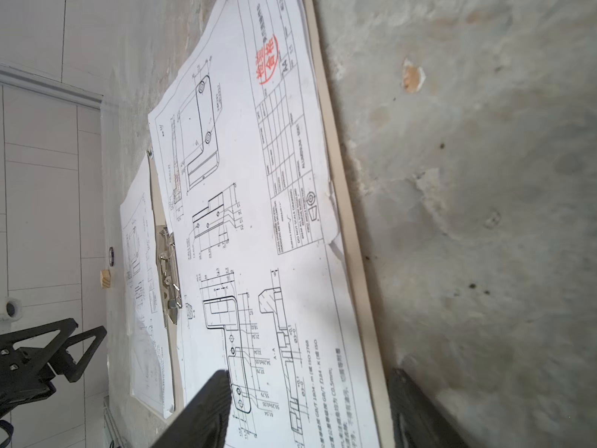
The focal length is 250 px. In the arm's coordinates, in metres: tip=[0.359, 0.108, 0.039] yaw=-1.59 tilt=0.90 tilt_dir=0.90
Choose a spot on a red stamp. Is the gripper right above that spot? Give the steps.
Red stamp: at (267, 55)
Spot straight below the gripper: (348, 359)
Offset right in the image ~ -0.053 m
Offset up in the image ~ 0.155 m
Image right, in the arm's axes = (cos(yaw), sin(yaw)) = (cos(-1.59), sin(-1.59)) = (-0.019, -1.000)
Image up, in the arm's axes = (-sin(yaw), cos(yaw)) = (1.000, -0.019)
Move = offset right * image right + offset up * image up = -0.053 * (-0.019, -1.000) + 0.155 * (1.000, -0.019) = (0.156, 0.050) m
Target = tip + move = (0.359, 0.108) + (0.156, 0.050) = (0.515, 0.158) m
Length of the move = sqrt(0.156**2 + 0.050**2) = 0.164 m
Lined up (within 0.02 m)? 0.164 >= 0.02, so no
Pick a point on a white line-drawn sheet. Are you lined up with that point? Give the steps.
White line-drawn sheet: at (150, 361)
Spot straight below the gripper: (348, 359)
Offset right in the image ~ -0.323 m
Offset up in the image ~ -0.096 m
Image right, in the arm's axes = (cos(yaw), sin(yaw)) = (cos(-1.59), sin(-1.59)) = (-0.019, -1.000)
Image up, in the arm's axes = (-sin(yaw), cos(yaw)) = (1.000, -0.019)
Move = offset right * image right + offset up * image up = -0.323 * (-0.019, -1.000) + (-0.096) * (1.000, -0.019) = (-0.090, 0.325) m
Target = tip + move = (0.359, 0.108) + (-0.090, 0.325) = (0.269, 0.433) m
Length of the move = sqrt((-0.090)**2 + 0.325**2) = 0.337 m
Lined up (within 0.02 m)? 0.337 >= 0.02, so no
